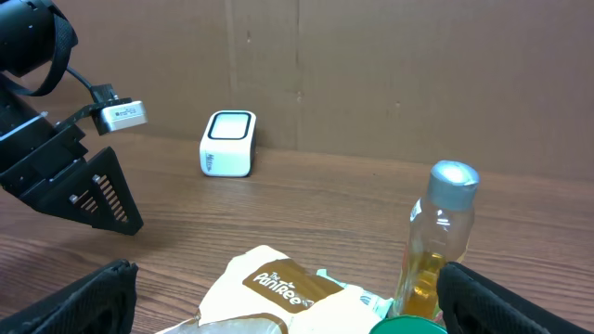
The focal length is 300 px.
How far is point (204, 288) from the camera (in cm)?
31.8
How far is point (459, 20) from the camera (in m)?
0.485
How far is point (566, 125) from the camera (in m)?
0.506
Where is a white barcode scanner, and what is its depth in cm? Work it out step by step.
Position in the image: (227, 144)
Opposite edges: (201, 142), (254, 144)
Apparent size = sqrt((254 - 201)**2 + (144 - 142)**2) = 53 px
Actual size ~ 9.4 cm
Depth = focal length * actual size / apparent size = 300 * 9.4 / 53 = 53.2 cm
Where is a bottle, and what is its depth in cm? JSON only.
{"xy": [442, 214], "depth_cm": 20.9}
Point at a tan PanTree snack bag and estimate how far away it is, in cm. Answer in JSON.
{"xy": [266, 298], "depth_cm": 24.1}
